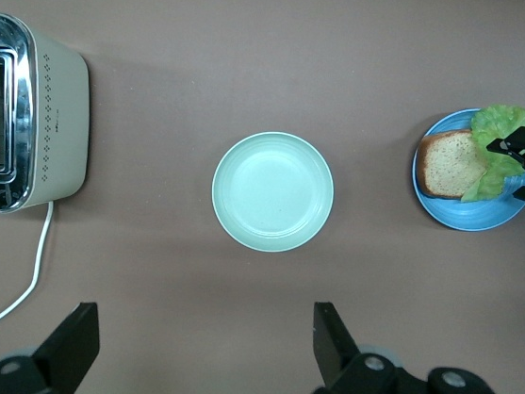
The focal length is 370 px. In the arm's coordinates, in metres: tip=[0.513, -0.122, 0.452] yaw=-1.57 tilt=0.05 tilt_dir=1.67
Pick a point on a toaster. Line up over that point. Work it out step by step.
Toaster: pixel (26, 82)
Spot straight below the gripper: (237, 183)
Error right in the image ≈ -0.252 m
Error up in the image ≈ 0.149 m
Image right, in the arm's axes = (cos(yaw), sin(yaw)) = (cos(-1.57), sin(-1.57)) = (0.001, -1.000)
Image up, in the arm's axes = (-sin(yaw), cos(yaw)) = (1.000, 0.001)
Move = error right × image right + error up × image up = -0.252 × (0.001, -1.000) + 0.149 × (1.000, 0.001) = (0.149, 0.252) m
Target = tip + move = (0.513, -0.122) + (0.149, 0.252) = (0.662, 0.130) m
Distance to move = √(0.149² + 0.252²) = 0.293 m
Lined up before moving (within 0.02 m)? 0.293 ≥ 0.02, so no
